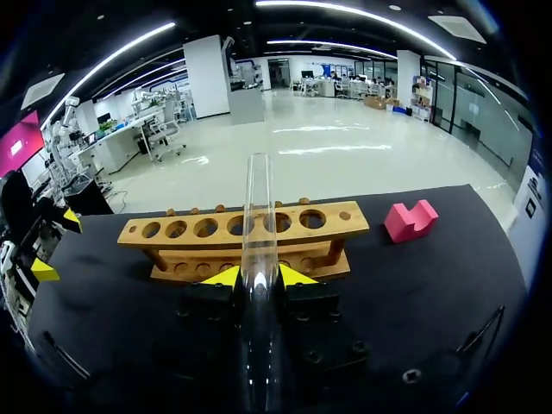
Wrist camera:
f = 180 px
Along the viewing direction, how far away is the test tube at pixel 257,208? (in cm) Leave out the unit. 13.6
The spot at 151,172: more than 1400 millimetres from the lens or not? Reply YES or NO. YES
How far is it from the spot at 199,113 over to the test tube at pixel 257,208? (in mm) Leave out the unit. 5103
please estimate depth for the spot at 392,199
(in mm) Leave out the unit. 268
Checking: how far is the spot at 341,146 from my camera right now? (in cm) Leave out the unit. 234.0
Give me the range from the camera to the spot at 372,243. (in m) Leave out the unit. 0.208
